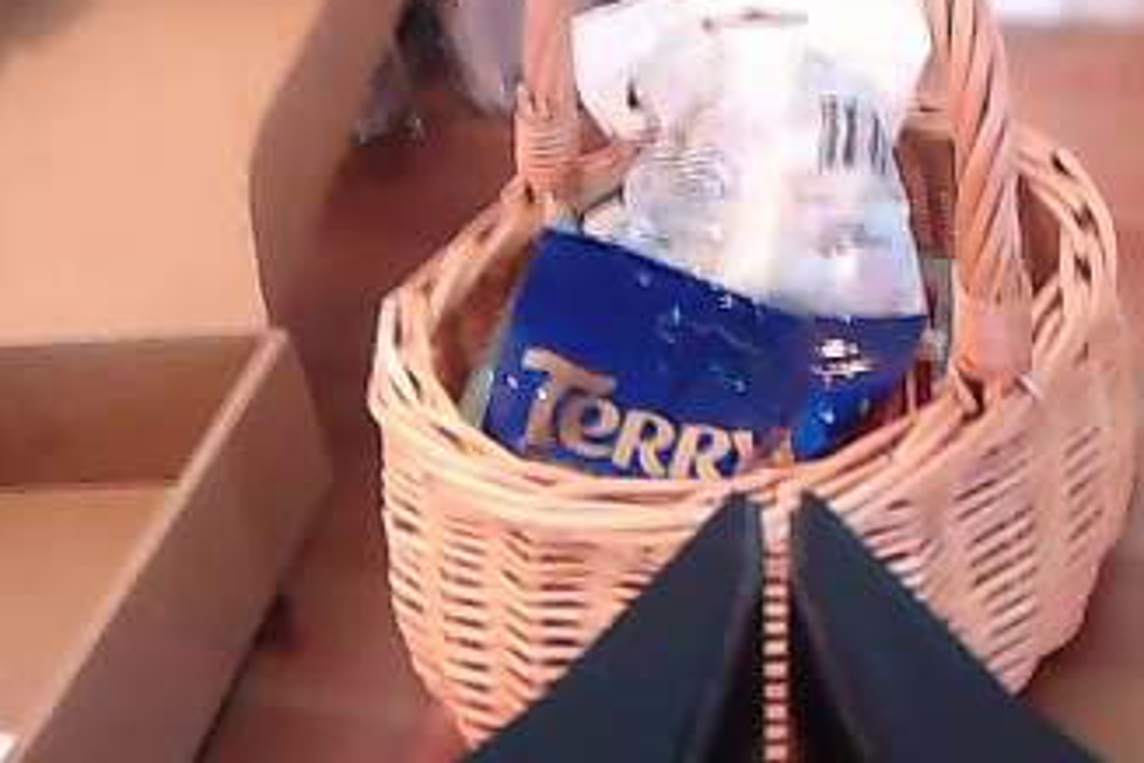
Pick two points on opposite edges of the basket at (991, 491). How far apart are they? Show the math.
Actual span ≈ 19.1 cm
Edges: (503, 193), (1133, 427)
Span in the image = √((1133 − 503)² + (427 − 193)²) = 672 px
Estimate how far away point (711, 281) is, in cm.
41.8
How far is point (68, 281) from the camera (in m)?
0.556
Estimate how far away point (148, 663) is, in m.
0.433
